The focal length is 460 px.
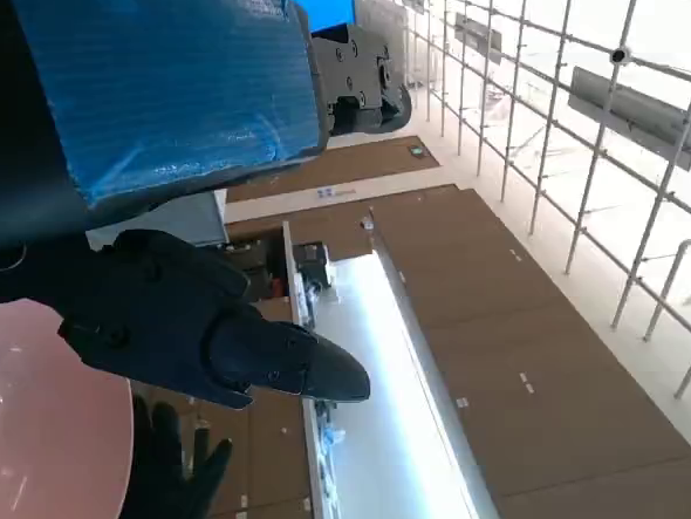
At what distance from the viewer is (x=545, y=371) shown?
2.256m

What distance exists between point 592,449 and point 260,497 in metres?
1.407

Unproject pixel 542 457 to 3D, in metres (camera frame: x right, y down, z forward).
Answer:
(0.819, 0.823, 1.909)

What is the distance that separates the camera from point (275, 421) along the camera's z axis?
2206 millimetres

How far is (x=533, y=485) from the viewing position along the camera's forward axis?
1820 millimetres

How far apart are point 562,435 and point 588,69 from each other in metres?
2.268

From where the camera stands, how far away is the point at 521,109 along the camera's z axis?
3.702 metres

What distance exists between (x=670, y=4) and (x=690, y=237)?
1.219 meters

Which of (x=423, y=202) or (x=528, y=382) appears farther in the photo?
(x=423, y=202)

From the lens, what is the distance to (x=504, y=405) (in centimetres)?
212.2

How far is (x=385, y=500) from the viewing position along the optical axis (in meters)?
2.043

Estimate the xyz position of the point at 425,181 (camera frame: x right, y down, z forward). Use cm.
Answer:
(69.7, -68.4, 403.4)

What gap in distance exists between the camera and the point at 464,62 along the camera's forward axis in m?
4.254

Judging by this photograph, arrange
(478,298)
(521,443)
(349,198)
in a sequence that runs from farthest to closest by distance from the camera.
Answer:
1. (349,198)
2. (478,298)
3. (521,443)

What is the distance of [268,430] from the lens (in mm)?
2169

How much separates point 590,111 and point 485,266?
1156 millimetres

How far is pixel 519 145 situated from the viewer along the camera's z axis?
12.131 feet

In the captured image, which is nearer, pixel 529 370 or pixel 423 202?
pixel 529 370

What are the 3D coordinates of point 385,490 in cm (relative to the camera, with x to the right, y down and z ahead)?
(18.3, 105.1, 208.0)

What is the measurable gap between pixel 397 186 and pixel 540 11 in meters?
1.640

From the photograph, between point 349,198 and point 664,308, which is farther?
point 349,198

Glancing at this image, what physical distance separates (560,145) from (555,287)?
1210mm

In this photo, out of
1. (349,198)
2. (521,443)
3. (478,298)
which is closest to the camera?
(521,443)
